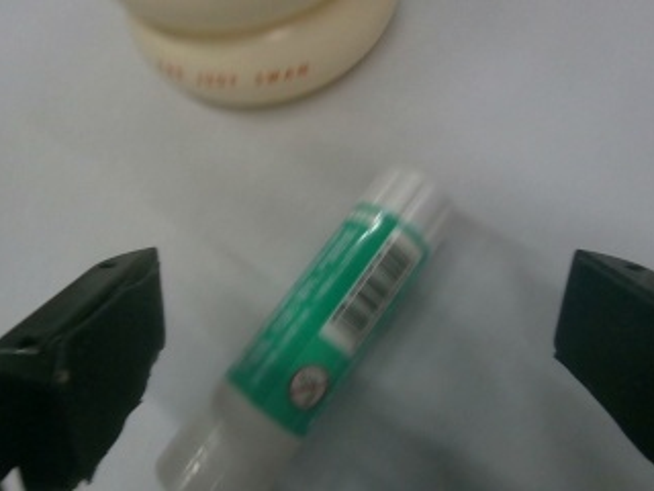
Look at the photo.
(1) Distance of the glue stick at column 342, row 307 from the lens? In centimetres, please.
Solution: Approximately 11 cm.
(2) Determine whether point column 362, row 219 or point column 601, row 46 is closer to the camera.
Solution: Point column 362, row 219.
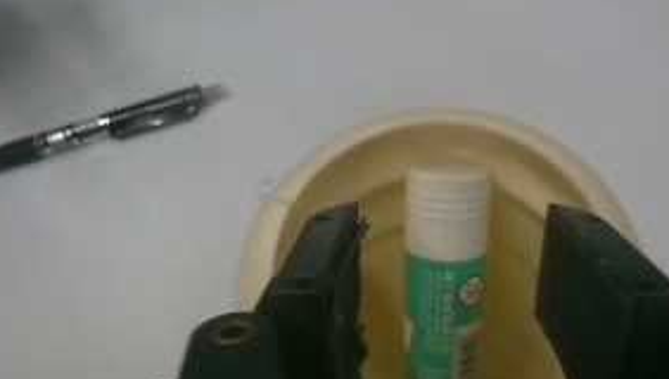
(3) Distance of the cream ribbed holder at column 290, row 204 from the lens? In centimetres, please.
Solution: Approximately 13 cm.
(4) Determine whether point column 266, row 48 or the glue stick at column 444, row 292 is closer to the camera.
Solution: The glue stick at column 444, row 292.
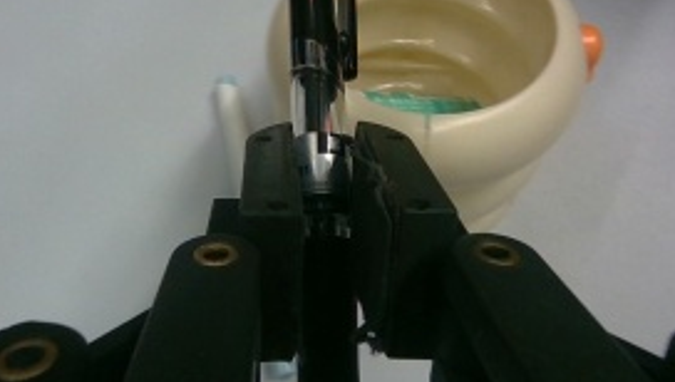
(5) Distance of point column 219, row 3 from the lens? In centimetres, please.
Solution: Approximately 30 cm.
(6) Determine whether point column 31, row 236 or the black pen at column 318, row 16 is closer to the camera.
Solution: The black pen at column 318, row 16.
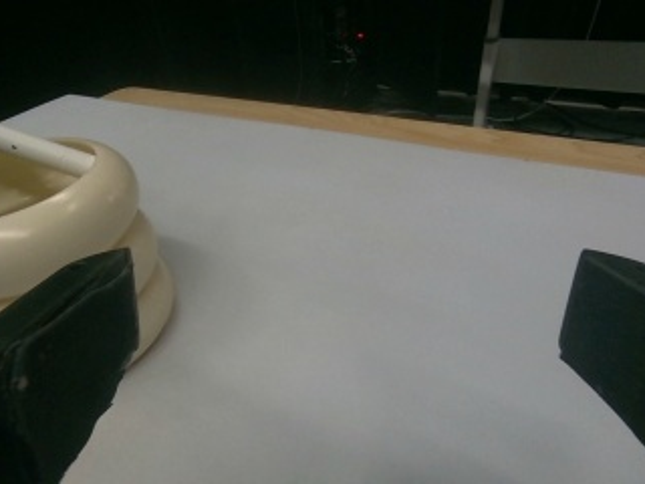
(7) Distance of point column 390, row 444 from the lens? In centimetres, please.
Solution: Approximately 18 cm.
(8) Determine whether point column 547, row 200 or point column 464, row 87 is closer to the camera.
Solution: Point column 547, row 200.
